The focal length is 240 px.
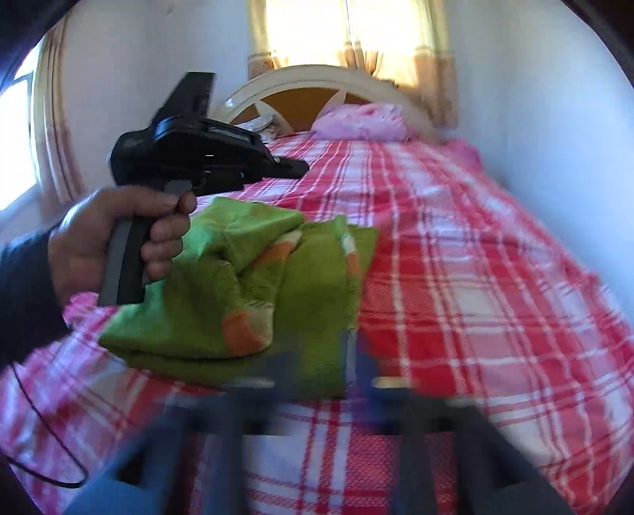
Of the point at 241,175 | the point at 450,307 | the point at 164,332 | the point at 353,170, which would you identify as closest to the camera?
the point at 164,332

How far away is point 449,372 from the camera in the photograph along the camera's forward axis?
15.2cm

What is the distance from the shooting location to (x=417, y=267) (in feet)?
0.916

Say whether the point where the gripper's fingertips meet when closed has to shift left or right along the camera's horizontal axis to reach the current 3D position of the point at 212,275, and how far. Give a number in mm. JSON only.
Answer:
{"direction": "left", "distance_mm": 82}

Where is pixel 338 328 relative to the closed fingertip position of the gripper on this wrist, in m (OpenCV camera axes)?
(0.013, 0.005, 0.048)

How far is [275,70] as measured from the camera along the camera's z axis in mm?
1268

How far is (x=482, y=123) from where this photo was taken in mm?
1264

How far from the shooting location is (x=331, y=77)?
1.263 meters

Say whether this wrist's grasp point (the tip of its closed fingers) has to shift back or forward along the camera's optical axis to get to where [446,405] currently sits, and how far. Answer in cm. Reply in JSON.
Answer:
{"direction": "back", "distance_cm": 6.8}

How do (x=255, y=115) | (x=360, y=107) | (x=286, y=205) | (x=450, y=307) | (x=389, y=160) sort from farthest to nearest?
(x=255, y=115) > (x=360, y=107) > (x=389, y=160) > (x=286, y=205) > (x=450, y=307)

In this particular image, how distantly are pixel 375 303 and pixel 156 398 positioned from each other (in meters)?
0.212

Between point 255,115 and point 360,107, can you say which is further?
point 255,115

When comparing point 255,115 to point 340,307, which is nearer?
point 340,307

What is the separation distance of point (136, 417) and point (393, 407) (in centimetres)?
17.9

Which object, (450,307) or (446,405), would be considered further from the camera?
(450,307)

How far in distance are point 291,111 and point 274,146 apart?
59.6 cm

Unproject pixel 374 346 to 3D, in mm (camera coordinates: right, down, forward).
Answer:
(44, 59, 185)

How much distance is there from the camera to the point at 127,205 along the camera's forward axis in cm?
12.5

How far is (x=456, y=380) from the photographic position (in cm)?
14.5

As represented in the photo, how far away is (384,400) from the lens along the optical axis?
0.068 metres

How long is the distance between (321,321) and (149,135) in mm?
182

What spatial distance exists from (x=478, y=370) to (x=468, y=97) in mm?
1951

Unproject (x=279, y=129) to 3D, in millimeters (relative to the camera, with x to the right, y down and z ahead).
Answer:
(-286, -1023, 1517)

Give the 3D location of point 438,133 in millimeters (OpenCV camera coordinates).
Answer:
(859, -1004, 1394)

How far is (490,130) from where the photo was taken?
50.14 inches

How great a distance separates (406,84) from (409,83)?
26 mm

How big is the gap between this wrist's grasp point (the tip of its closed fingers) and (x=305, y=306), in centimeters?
6.8
